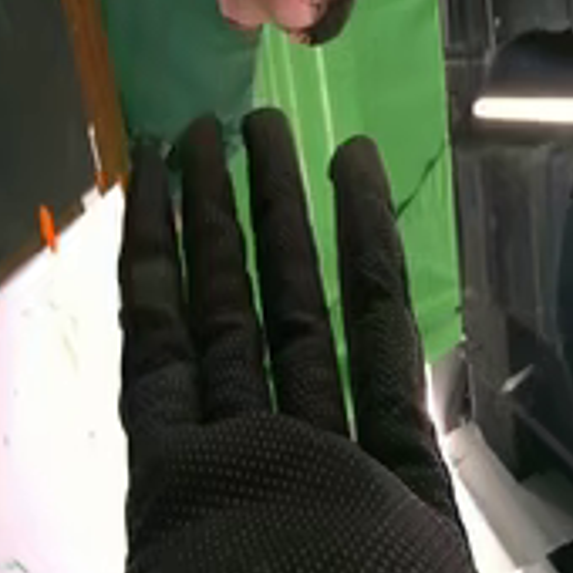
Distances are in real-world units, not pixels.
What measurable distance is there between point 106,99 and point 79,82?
0.251 ft

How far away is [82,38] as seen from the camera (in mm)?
368

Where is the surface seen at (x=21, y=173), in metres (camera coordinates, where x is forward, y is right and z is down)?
(0.225, -0.162, -0.039)

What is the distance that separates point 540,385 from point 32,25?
2.087m

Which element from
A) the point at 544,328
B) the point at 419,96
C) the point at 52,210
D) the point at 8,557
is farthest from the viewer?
the point at 544,328

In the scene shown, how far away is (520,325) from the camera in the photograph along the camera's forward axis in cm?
180.3

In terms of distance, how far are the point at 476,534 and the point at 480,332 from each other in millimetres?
556

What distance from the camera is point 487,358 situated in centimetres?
197.6

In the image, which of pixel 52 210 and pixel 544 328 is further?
pixel 544 328

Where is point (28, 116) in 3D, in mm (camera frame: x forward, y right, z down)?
(242, -171, -63)

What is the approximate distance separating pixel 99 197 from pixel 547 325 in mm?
1800

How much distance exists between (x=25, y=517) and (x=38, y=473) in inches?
0.69

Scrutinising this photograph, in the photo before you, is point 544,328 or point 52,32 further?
point 544,328

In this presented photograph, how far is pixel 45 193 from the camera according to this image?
0.250 meters

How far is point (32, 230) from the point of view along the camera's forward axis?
22.8cm

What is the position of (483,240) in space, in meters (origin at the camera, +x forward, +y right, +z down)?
(1.837, 0.940, -0.124)

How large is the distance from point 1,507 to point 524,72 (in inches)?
72.23

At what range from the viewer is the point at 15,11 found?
0.244 meters

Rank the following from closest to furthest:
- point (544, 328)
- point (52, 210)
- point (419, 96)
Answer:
point (52, 210), point (419, 96), point (544, 328)

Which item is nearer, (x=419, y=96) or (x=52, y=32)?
(x=52, y=32)

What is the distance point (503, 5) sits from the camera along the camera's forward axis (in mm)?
1515

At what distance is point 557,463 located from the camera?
1.927 meters

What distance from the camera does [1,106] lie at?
0.702 ft
